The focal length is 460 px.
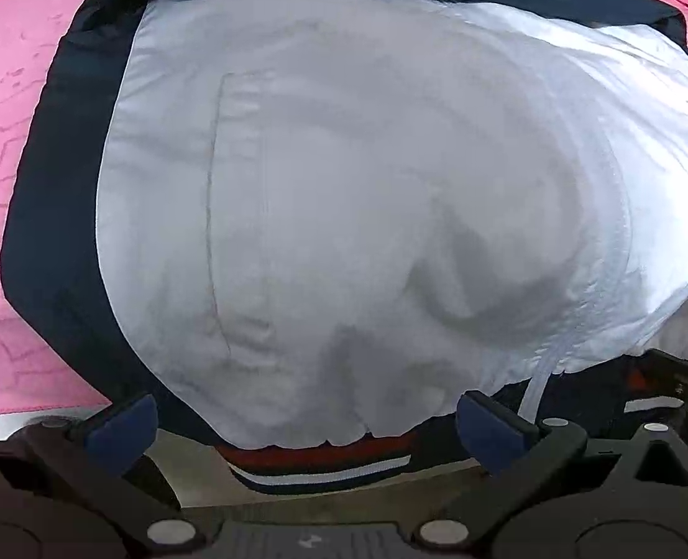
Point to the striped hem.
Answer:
[317, 456]

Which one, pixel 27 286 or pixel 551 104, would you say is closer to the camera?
pixel 27 286

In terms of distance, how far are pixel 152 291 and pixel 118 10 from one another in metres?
0.20

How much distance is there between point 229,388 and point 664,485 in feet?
0.39

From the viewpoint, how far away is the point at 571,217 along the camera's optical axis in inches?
5.69

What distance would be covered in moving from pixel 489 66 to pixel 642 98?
105mm

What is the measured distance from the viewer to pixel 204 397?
0.14 meters

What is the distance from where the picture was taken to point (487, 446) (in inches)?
4.39

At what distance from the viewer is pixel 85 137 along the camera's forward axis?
15.2 cm

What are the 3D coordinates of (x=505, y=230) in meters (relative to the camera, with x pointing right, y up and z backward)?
(0.050, 0.015, -0.139)

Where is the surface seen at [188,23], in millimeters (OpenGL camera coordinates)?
(-78, 132, -204)

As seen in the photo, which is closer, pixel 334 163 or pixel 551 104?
pixel 334 163

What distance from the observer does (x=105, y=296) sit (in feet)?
0.41

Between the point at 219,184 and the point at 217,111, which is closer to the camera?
the point at 219,184

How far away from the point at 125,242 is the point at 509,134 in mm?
133

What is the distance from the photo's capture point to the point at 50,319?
0.405 ft

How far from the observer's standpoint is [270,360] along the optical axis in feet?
0.43

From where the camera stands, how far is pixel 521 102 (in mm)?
164
